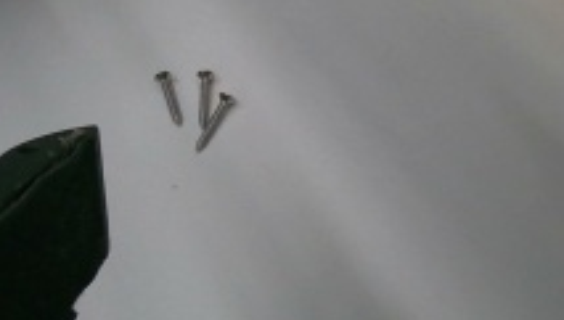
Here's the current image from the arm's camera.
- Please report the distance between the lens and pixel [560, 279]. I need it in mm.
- 176 millimeters
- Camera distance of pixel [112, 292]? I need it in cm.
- 20.1 centimeters
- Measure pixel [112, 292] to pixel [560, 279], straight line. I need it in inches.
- 5.7 inches
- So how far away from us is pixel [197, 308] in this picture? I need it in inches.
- 7.6 inches
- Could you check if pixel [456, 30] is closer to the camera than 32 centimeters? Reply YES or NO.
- YES
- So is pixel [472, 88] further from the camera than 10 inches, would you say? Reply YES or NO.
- NO
